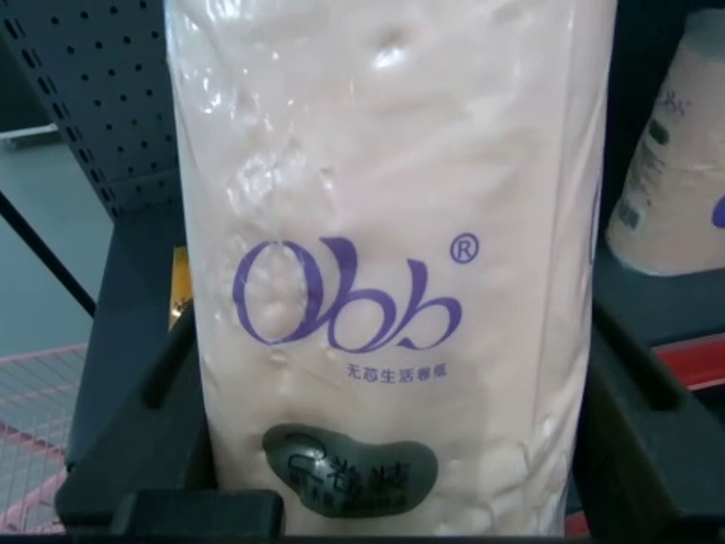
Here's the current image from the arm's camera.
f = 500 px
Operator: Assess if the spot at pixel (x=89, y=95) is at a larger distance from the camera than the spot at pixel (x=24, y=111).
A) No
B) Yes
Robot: A
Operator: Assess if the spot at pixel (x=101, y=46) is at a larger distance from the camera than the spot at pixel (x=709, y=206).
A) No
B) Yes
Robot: B
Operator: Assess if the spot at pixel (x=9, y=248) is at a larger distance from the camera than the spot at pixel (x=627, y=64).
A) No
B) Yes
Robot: B
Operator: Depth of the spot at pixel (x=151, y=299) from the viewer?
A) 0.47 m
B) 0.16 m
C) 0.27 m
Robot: A
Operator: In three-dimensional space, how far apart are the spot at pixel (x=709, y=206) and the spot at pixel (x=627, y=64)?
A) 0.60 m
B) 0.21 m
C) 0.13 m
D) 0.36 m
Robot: C
